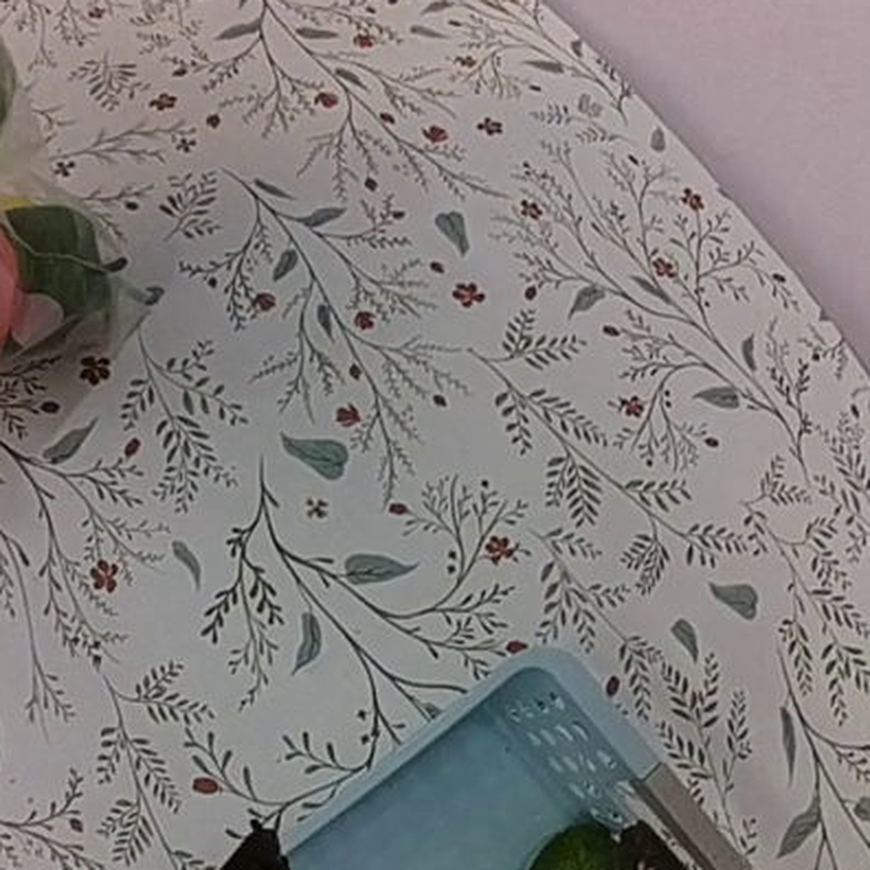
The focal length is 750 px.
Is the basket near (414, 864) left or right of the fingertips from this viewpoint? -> Left.
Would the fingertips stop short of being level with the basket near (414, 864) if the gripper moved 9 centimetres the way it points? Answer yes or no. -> Yes.
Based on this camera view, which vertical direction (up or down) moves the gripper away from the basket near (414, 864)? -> Up.
